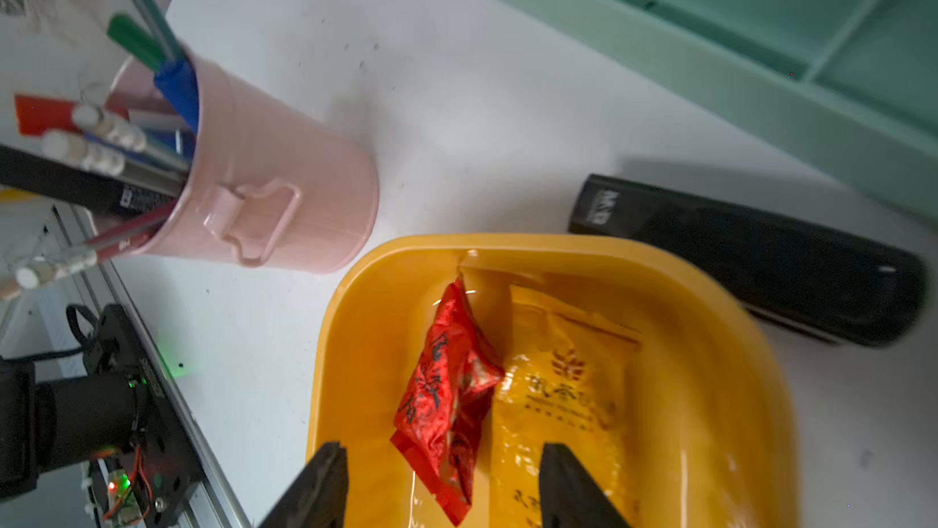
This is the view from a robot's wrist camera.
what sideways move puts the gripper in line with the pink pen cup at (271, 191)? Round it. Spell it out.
Seven centimetres left.

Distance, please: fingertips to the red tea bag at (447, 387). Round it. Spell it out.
Six centimetres.

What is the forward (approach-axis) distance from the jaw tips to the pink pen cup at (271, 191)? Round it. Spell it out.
Ten centimetres.

